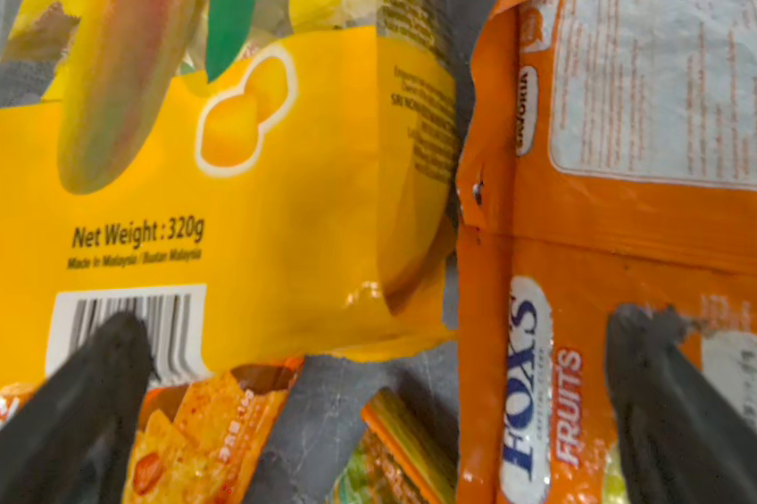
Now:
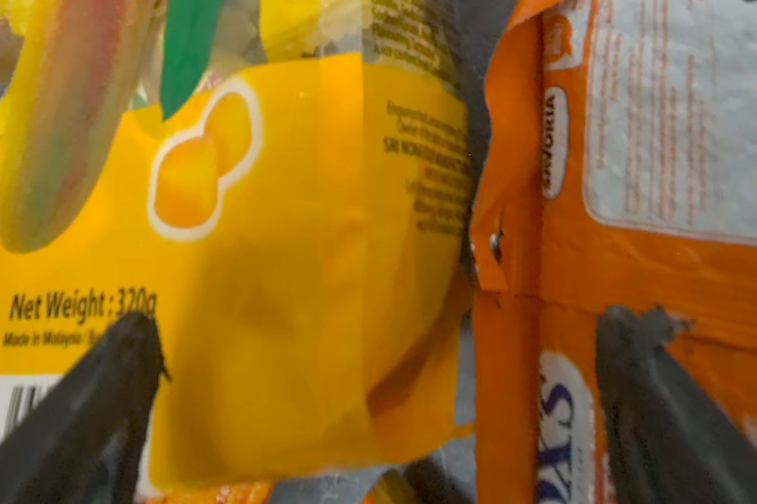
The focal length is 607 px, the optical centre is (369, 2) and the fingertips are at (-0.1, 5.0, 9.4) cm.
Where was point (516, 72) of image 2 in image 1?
[496, 54]
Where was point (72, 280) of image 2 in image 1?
[128, 213]
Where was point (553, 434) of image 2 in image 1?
[520, 341]
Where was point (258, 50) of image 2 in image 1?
[286, 27]
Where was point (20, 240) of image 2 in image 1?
[80, 183]
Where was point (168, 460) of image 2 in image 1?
[218, 345]
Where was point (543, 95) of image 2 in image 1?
[518, 73]
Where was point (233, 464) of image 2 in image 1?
[270, 344]
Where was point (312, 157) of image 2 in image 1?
[336, 105]
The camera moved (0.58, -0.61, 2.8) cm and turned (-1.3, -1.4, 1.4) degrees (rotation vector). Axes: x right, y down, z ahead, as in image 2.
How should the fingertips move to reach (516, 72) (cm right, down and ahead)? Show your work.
Match in image 1: (496, 54)
Lens distortion: small
With the camera's turn undone = (496, 54) rotated by (1.3, 1.4, -1.4) degrees = (512, 37)
Parallax in y = 37 − 72 = -35 px
Pixels from centre = 37 − 2 = 35 px
Depth = (focal length × move down − pixels from centre × move ahead) / parallax = (607 × (-0.61) − 35 × 2.8) / (-35) = (-370.27 − 98) / (-35) = -468.27 / (-35) = 13.4 cm
Right of the camera = (x − centre x) × depth / focal length = (516 − 369) × 13.4 / 607 = 3.2 cm
Down from the camera = (y − centre y) × depth / focal length = (72 − 2) × 13.4 / 607 = 1.5 cm
From the fingertips = (right, down, depth) − fingertips = (3.2, 1.5, 13.4) − (-0.1, 5.0, 9.4) = (3.3, -3.5, 4.0) cm
Between the fingers? no
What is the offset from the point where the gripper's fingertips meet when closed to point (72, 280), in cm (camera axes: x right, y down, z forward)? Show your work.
Match in image 1: (128, 213)
Lens distortion: small
With the camera's turn undone = (128, 213) rotated by (1.3, 1.4, -1.4) degrees = (152, 201)
Parallax in x = 152 − 72 = 80 px
Pixels from centre = 152 − 369 = -217 px
Depth = (focal length × move right − pixels from centre × move ahead) / parallax = (607 × 0.58 − (-217) × 2.8) / 80 = (352.06 − (-607.6)) / 80 = 959.66 / 80 = 12.0 cm
Right of the camera ≈ -5.9 cm
Down from the camera ≈ 5.2 cm
From the fingertips = (right, down, depth) − fingertips = (-5.9, 5.2, 12.0) − (-0.1, 5.0, 9.4) = (-5.8, 0.2, 2.6) cm
Between the fingers? no
